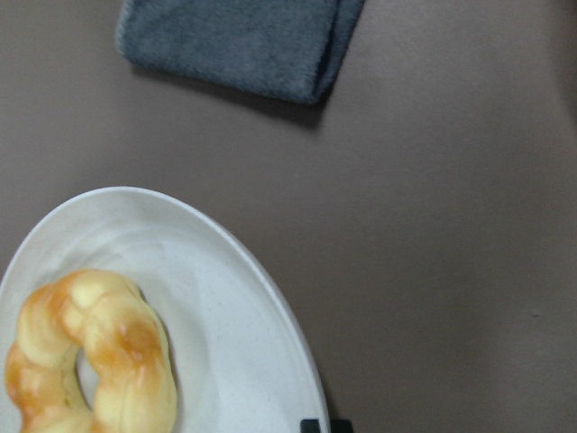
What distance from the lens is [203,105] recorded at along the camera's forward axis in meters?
0.232

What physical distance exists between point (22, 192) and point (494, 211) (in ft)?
0.889

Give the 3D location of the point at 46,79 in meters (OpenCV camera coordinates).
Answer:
(-0.150, -0.083, 0.256)

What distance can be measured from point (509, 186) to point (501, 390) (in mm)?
96

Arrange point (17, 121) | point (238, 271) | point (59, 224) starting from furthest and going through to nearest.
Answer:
point (17, 121), point (59, 224), point (238, 271)

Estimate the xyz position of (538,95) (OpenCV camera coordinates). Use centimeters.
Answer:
(11.6, -5.6, 19.4)

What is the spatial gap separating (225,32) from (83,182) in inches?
4.81

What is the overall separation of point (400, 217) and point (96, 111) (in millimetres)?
186

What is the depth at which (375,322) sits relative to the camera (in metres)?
0.208

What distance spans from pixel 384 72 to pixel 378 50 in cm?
1.2

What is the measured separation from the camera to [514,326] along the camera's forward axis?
0.195m

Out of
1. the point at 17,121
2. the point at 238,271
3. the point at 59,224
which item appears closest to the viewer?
the point at 238,271

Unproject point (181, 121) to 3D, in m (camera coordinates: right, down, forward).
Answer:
(-0.061, -0.053, 0.235)

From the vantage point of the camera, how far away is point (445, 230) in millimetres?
202

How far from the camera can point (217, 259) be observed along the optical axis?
0.197 metres

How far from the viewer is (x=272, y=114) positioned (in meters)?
0.223

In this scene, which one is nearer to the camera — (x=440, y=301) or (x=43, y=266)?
(x=440, y=301)

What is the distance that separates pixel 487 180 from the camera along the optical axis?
0.199 meters

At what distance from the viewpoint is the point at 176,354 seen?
0.211 metres

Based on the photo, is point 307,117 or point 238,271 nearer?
point 238,271

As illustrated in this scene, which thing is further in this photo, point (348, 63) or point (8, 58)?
point (8, 58)

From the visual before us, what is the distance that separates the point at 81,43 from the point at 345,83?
0.162 m

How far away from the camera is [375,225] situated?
210 mm
